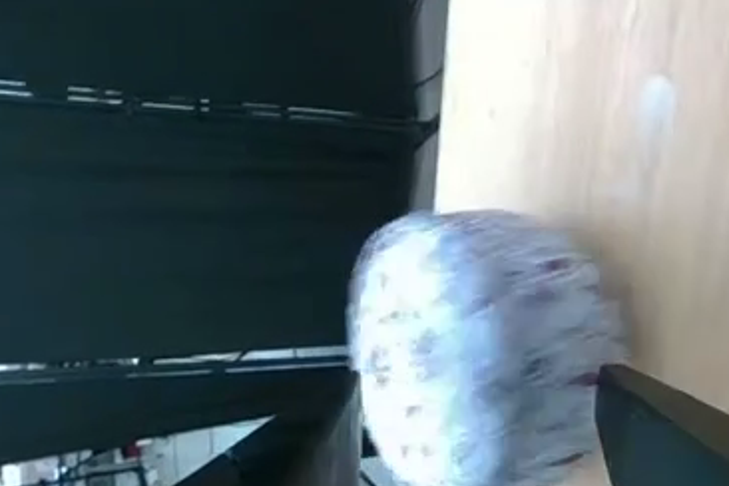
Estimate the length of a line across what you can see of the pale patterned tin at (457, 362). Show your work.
True span: about 5.8 cm
Edge pixels: (351, 362), (624, 362)
Span in pixels = 624 - 351 = 273 px
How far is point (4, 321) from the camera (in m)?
1.742
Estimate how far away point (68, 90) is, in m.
1.595
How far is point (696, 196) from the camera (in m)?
0.116
